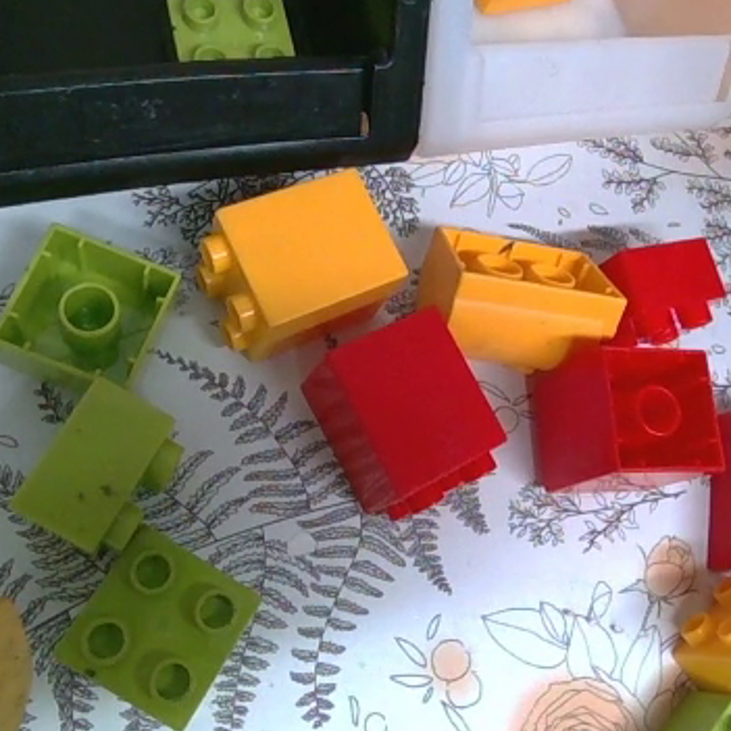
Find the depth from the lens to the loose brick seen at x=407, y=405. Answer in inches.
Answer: 7.6 inches
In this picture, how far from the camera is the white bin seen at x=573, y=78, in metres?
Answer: 0.229 metres
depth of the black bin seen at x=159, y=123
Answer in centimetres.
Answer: 18.6 centimetres
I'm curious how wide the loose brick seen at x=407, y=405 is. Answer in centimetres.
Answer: 4.1 centimetres
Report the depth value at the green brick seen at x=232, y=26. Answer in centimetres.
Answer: 22.1 centimetres
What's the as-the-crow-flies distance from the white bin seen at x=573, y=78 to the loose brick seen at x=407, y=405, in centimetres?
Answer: 10.7 centimetres
